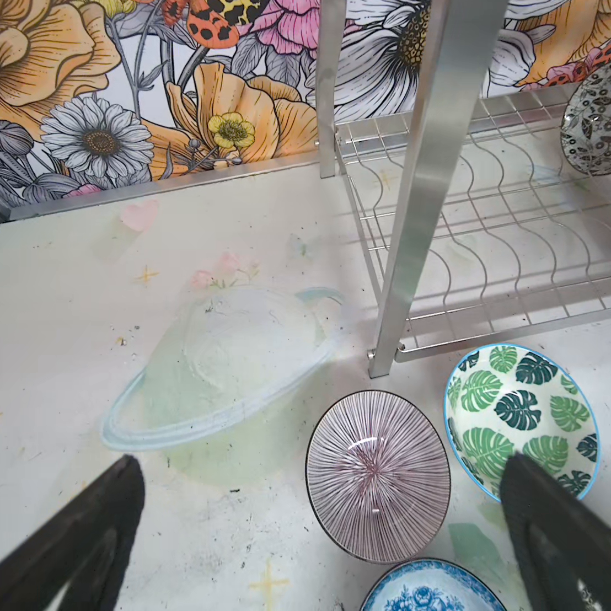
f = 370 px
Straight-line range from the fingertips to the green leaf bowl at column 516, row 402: 325 mm.
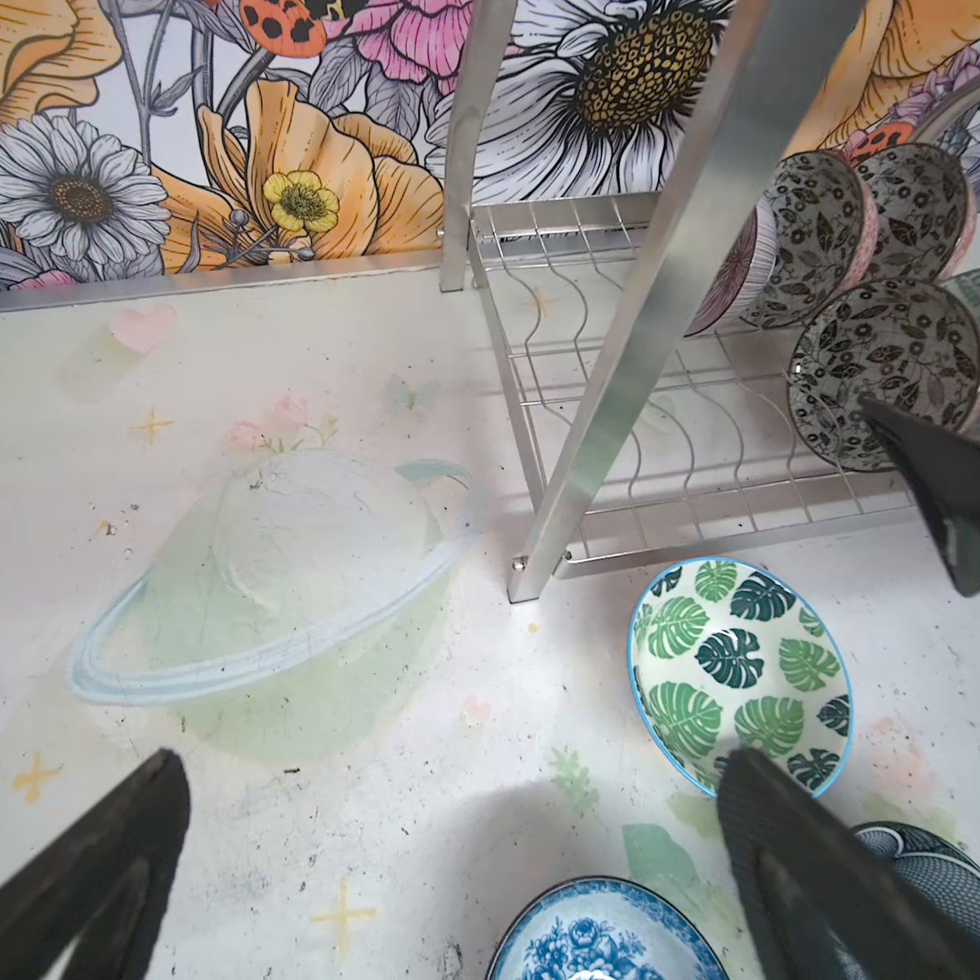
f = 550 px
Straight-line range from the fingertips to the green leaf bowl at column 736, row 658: 313 mm.
